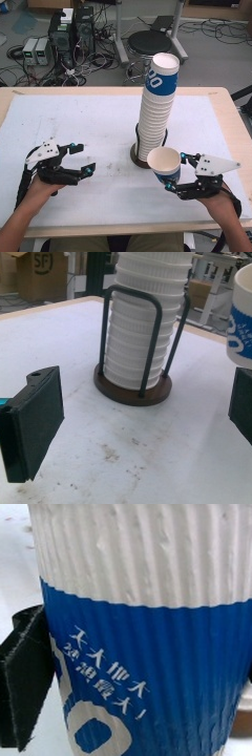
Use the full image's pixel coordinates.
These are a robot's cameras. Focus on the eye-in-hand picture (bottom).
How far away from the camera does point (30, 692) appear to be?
0.085 m

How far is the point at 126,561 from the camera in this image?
62 mm

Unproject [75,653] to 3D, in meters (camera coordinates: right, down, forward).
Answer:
(-0.013, 0.006, 0.079)

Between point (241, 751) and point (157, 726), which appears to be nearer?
point (157, 726)

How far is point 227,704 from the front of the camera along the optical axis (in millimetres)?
88

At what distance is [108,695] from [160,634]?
0.023m

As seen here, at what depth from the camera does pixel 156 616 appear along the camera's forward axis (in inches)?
2.62

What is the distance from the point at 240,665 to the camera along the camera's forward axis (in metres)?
0.082

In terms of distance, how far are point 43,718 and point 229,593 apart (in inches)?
6.85

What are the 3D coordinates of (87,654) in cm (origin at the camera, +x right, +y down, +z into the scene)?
(-1.0, 0.6, 7.6)

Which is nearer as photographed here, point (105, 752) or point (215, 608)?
point (215, 608)

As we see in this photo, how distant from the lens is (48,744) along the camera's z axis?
0.190 m

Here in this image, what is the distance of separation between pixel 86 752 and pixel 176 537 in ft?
0.232

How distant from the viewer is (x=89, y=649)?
75 mm

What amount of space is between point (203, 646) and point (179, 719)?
0.023 m

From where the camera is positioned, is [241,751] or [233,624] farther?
[241,751]

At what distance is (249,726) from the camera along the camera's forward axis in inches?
8.10
